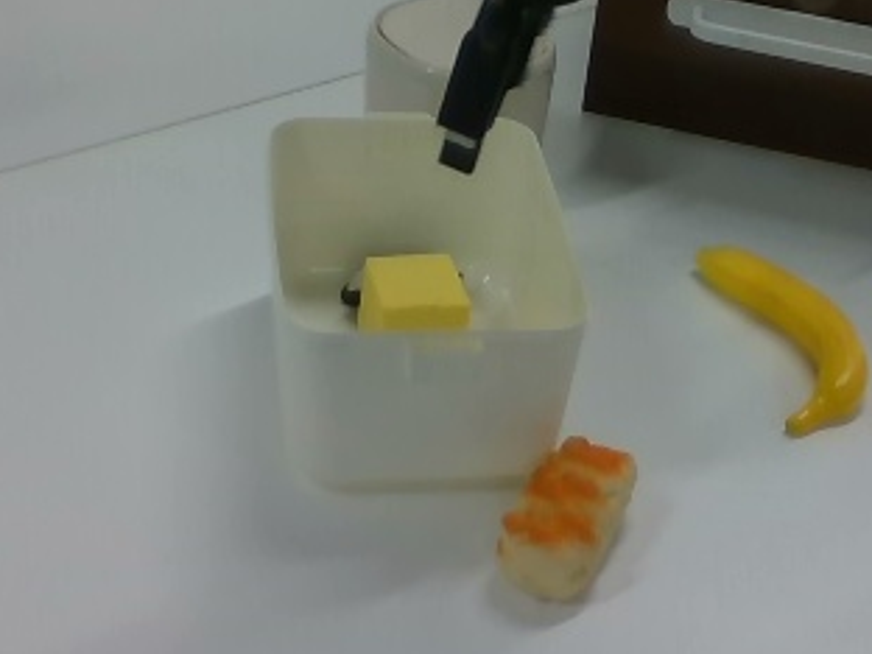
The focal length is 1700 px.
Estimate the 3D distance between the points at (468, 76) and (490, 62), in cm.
1.8
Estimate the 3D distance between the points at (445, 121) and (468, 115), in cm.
1.3
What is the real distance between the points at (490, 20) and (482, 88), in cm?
3.8
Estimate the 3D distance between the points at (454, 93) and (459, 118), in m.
0.02
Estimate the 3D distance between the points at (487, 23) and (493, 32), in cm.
1.0
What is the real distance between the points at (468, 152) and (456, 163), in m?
0.01
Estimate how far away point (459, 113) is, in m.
0.91
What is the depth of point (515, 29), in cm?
90.1
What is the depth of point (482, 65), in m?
0.89
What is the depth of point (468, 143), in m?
0.94
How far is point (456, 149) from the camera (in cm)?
94.2
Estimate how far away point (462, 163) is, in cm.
94.7
